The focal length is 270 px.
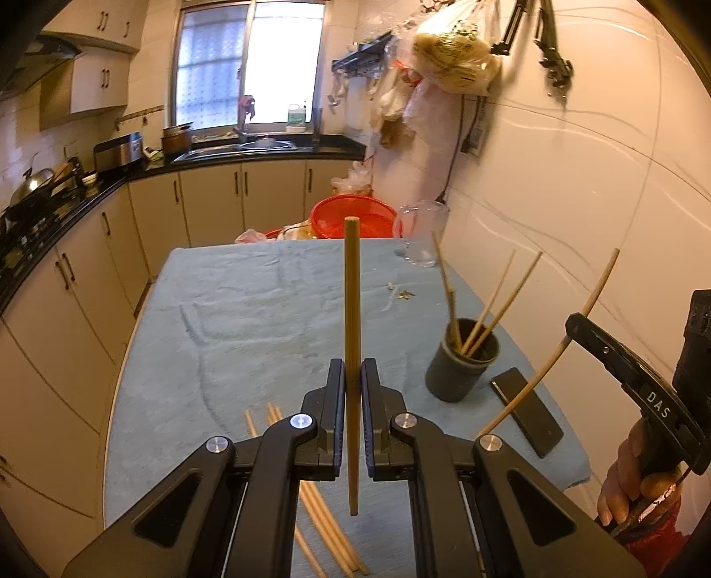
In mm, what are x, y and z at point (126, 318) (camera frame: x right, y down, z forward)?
(-1246, 120, 1123)

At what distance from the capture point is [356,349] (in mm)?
109

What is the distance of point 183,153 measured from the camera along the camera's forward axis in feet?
4.545

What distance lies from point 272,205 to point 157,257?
84.5 centimetres

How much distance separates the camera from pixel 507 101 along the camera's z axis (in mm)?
477

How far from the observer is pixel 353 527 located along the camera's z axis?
215mm

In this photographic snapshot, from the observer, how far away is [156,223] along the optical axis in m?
1.297

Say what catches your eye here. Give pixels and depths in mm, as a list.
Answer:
- black phone (525,411): 340 mm
- blue-cloth table (230,321): 433 mm
- white wall (577,199): 382 mm
- wooden chopstick (352,311): 102 mm
- dark round holder (462,365): 313 mm
- red basin (376,222): 1093 mm

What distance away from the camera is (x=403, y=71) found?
691 millimetres

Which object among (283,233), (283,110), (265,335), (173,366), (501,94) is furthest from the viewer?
(283,110)

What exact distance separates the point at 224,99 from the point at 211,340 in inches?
79.53

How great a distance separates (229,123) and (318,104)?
27.29 inches

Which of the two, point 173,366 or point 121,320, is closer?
point 173,366

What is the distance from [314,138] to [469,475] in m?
2.021

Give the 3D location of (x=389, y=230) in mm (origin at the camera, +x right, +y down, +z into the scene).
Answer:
(147, -260, 1046)

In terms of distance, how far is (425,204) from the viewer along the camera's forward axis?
1.951ft

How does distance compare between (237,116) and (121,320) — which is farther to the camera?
(237,116)

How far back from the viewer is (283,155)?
1329mm
